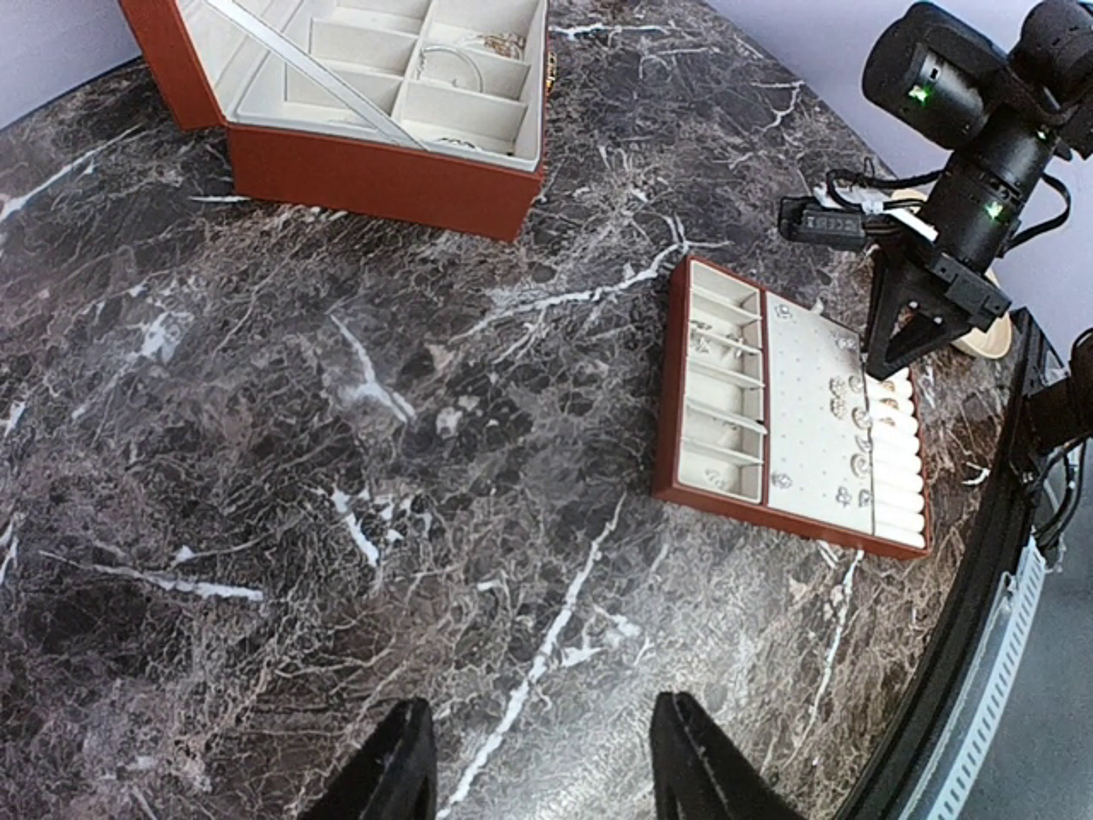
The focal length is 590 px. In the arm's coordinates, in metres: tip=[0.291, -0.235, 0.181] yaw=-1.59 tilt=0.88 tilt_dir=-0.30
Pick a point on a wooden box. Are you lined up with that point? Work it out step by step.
Wooden box: pixel (438, 89)
Going straight down, the gripper lands at: (425, 683)
Error right in the picture ~ -0.021 m (as if seen from straight overhead; perspective puts the point's pixel right of the landing spot)
Error up in the picture ~ 0.329 m
Picture right, in the arm's axes = (cos(yaw), sin(yaw)) = (cos(-1.59), sin(-1.59)) = (-0.019, -1.000)
Picture up, in the arm's axes = (-sin(yaw), cos(yaw)) = (1.000, -0.019)
Move = error right * picture right + error up * picture up = -0.021 * (-0.019, -1.000) + 0.329 * (1.000, -0.019) = (0.329, 0.015) m
New position = tip + move = (0.291, -0.235) + (0.329, 0.015) = (0.620, -0.220) m
Length of the move = sqrt(0.329**2 + 0.015**2) = 0.329 m
Lined up (within 0.02 m)? 0.329 >= 0.02, so no
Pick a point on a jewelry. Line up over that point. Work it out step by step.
Jewelry: pixel (431, 50)
Going straight down, the gripper lands at: (425, 683)
Error right in the picture ~ -0.030 m
Error up in the picture ~ 0.383 m
Picture right, in the arm's axes = (cos(yaw), sin(yaw)) = (cos(-1.59), sin(-1.59)) = (-0.019, -1.000)
Picture up, in the arm's axes = (-sin(yaw), cos(yaw)) = (1.000, -0.019)
Move = error right * picture right + error up * picture up = -0.030 * (-0.019, -1.000) + 0.383 * (1.000, -0.019) = (0.384, 0.023) m
New position = tip + move = (0.291, -0.235) + (0.384, 0.023) = (0.675, -0.212) m
Length of the move = sqrt(0.384**2 + 0.023**2) = 0.385 m
Lined up already (within 0.02 m)? 0.385 >= 0.02, so no
